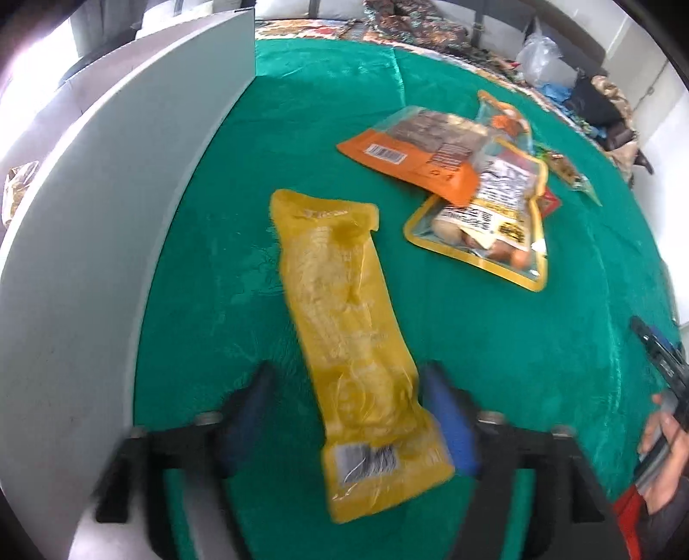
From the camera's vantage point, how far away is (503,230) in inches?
5.39

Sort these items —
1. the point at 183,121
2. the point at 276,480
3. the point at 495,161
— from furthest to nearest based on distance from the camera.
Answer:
the point at 495,161, the point at 183,121, the point at 276,480

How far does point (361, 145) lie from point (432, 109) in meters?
0.13

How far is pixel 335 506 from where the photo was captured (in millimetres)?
90

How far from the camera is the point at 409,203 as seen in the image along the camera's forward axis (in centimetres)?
16.5

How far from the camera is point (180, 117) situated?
0.379ft

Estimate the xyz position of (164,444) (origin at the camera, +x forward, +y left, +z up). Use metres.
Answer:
(0.057, 0.056, -0.046)

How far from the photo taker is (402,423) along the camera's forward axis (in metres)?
0.10

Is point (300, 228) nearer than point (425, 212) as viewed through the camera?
Yes

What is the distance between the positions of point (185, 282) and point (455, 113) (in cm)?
30.8

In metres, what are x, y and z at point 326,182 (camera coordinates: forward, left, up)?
(0.163, 0.014, 0.074)

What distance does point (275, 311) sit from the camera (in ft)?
0.42

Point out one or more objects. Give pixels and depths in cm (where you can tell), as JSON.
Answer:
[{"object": "green bed cover", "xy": [495, 353], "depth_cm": 13.5}, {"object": "orange packet", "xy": [414, 155], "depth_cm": 16.8}, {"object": "yellow-bordered pouch", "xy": [491, 224], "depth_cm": 14.0}, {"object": "long yellow packet", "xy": [345, 328], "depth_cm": 11.3}, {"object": "white panel", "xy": [108, 224]}]

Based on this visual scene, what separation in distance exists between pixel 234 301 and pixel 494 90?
20.15 inches

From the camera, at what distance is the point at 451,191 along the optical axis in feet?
0.49

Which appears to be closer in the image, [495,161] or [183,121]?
[183,121]

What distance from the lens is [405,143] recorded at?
175 millimetres

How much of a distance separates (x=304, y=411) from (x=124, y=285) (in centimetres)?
11.1
